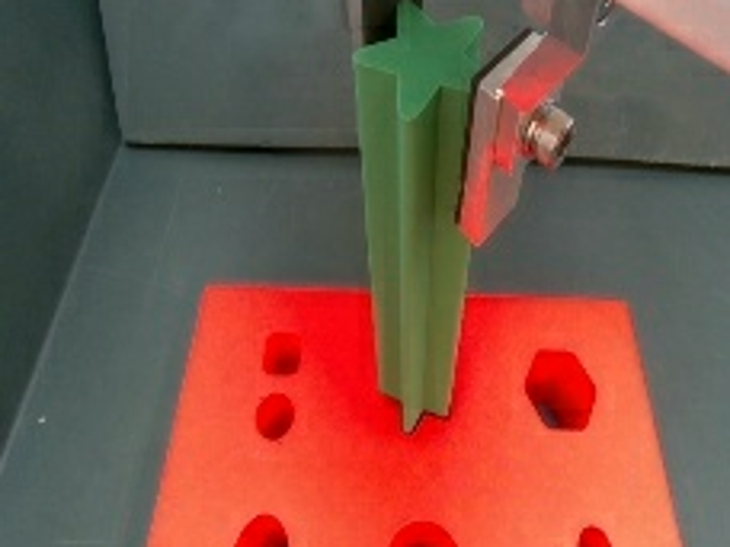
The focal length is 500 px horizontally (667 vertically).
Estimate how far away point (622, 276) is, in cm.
34.5
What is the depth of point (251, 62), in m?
0.372
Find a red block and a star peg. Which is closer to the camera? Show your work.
Red block: at (513, 503), depth ≈ 22.4 cm
Star peg: at (411, 235), depth ≈ 14.1 cm
Compare the depths: 14.1 < 22.4
Closer to the camera: star peg
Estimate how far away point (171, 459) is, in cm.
22.9
